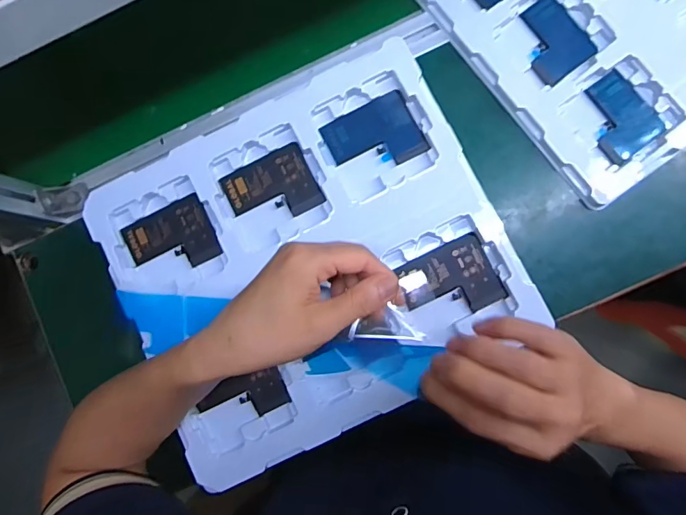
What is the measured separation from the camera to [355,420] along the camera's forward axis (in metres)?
0.360

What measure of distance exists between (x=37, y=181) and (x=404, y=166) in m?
0.358

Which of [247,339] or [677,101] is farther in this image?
[677,101]

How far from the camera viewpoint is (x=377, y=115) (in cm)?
38.5

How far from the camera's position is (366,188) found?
377 mm

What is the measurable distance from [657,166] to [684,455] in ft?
0.838

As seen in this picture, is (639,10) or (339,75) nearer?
(339,75)

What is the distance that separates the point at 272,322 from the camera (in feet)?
0.854

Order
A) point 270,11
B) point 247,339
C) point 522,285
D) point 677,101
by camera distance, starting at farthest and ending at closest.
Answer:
point 270,11 → point 677,101 → point 522,285 → point 247,339

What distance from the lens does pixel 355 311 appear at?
0.272 m

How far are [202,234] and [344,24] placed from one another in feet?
1.094

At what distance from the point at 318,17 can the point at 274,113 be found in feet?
0.719

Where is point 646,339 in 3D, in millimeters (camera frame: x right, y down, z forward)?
(677, 184, 984)

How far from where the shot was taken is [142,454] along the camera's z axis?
359 millimetres

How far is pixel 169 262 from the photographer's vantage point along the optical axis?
389 millimetres

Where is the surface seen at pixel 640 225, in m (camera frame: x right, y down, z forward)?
(0.284, -0.031, 0.422)

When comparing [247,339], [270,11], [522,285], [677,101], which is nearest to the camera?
[247,339]

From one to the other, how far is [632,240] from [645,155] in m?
0.081

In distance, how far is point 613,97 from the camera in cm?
42.7

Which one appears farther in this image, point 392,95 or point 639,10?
point 639,10

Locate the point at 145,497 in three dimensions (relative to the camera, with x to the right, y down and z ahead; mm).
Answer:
(-166, 202, 372)

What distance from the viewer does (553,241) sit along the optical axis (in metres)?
0.423

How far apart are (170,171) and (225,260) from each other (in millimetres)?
94
